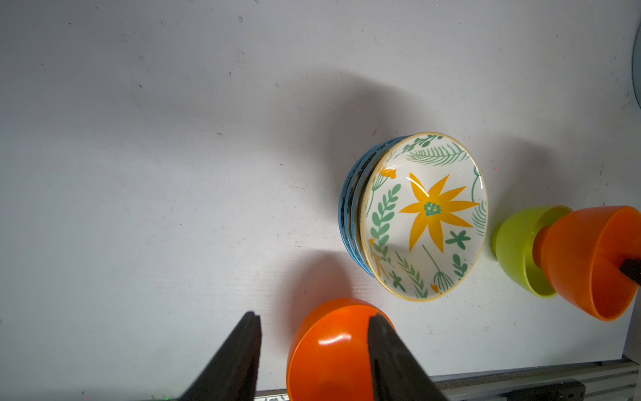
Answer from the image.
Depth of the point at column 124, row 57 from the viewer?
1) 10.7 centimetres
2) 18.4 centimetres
2)
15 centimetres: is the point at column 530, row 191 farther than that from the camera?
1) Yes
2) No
1)
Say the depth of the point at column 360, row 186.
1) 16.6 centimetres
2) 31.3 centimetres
1)
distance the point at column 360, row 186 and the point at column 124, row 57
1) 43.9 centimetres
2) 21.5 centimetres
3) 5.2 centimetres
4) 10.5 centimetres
2)
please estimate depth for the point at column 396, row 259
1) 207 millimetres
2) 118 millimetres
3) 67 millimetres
1)
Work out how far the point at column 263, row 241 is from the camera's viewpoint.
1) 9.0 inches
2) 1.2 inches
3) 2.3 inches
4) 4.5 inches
1)
